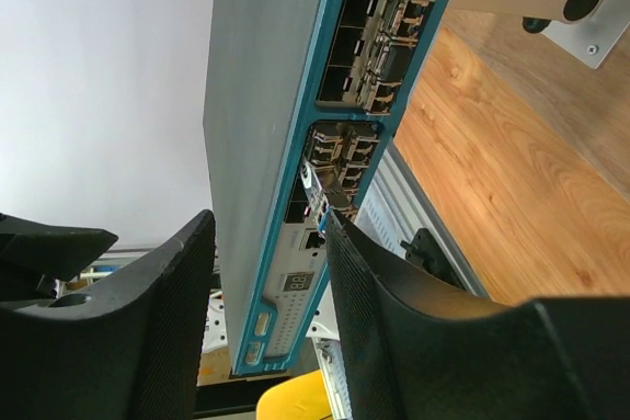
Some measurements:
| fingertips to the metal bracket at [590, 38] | 361 millimeters |
